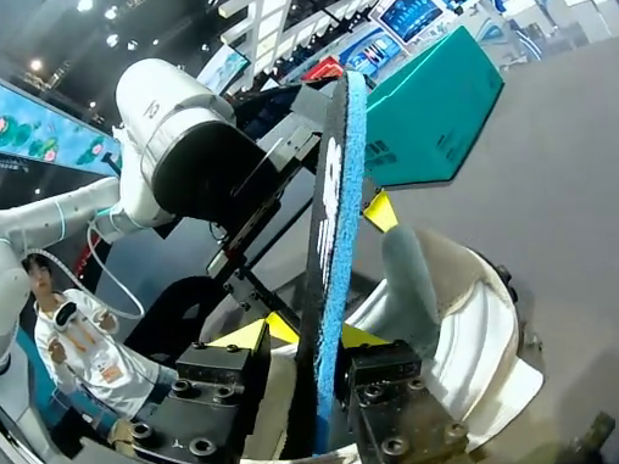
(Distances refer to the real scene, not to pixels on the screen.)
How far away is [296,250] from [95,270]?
3013 mm

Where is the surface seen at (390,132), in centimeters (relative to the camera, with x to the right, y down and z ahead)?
(11.3, -13.8, 32.8)

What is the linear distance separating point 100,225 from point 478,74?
86.6 centimetres

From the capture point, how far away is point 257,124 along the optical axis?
2.502m

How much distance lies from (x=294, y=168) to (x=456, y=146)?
0.263 m

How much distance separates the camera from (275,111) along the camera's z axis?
2.506 metres

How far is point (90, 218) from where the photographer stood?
0.463 metres

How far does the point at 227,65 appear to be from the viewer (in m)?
5.677

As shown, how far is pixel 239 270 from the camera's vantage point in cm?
18.5

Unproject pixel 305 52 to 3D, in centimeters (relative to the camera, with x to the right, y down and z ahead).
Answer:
(-7.8, -541.2, 648.0)

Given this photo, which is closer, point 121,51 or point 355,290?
point 355,290

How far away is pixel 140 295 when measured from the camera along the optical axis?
2.206 m

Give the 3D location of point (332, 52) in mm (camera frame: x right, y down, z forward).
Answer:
(727, -5350, 6391)

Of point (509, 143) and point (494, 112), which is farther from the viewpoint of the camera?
point (494, 112)

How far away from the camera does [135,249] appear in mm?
2205

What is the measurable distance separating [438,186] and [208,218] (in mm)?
299

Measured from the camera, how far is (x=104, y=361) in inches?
31.32

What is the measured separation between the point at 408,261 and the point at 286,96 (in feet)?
9.102

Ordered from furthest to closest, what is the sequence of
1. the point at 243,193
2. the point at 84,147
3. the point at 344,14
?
the point at 344,14, the point at 84,147, the point at 243,193

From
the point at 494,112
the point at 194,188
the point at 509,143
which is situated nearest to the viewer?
the point at 194,188

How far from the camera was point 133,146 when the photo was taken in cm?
24.6

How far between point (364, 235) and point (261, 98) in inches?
96.42

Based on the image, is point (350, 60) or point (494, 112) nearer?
point (494, 112)
